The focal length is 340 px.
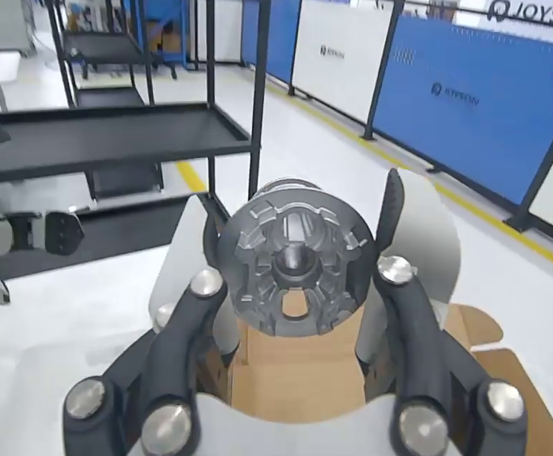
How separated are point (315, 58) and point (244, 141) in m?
2.19

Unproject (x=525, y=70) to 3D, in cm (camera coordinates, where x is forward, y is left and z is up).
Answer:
(154.0, -127.1, 78.8)

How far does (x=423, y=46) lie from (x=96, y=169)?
1985mm

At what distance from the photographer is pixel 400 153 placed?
2428mm

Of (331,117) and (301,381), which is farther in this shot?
(331,117)

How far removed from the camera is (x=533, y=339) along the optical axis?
4.196 feet

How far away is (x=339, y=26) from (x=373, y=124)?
0.77 metres

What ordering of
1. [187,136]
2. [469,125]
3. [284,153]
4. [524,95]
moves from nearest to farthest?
1. [187,136]
2. [524,95]
3. [469,125]
4. [284,153]

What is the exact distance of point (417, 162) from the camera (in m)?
2.31

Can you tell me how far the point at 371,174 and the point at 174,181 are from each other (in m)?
1.18

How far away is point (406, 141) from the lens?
2280mm

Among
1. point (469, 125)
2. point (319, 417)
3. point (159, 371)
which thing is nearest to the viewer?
point (159, 371)

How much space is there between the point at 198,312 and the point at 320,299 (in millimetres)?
48

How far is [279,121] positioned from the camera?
8.798 ft

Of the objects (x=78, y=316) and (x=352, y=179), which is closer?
(x=78, y=316)

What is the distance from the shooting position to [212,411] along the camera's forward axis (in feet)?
0.22

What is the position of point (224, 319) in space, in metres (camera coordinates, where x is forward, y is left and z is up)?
(0.097, 0.014, -0.024)

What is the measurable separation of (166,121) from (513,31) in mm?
1893

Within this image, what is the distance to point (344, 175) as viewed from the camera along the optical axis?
83.38 inches

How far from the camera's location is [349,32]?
2.27 metres

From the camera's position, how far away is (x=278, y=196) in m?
0.11

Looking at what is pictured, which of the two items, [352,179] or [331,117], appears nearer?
[352,179]

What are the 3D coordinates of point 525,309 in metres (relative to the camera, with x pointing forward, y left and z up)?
(1.397, -1.030, -0.351)
